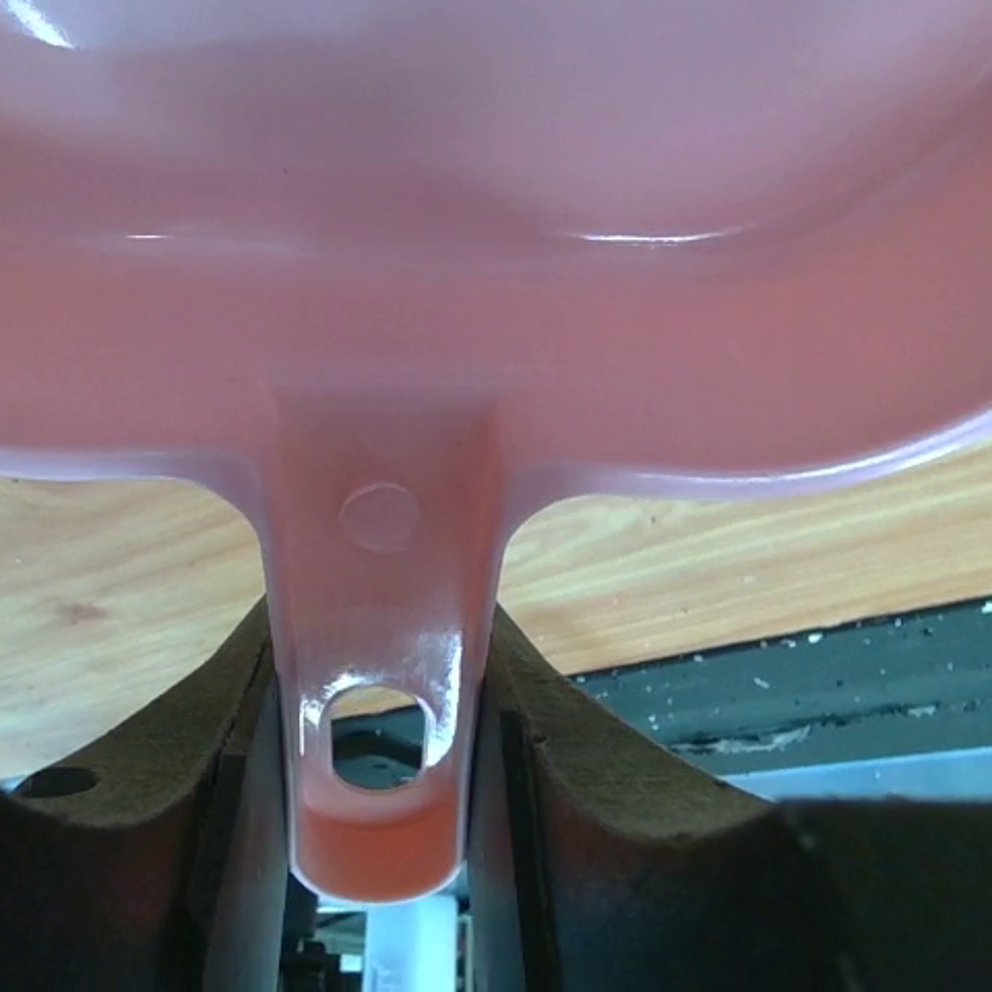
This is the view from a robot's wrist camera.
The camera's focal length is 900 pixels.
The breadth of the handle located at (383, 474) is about 24 mm.
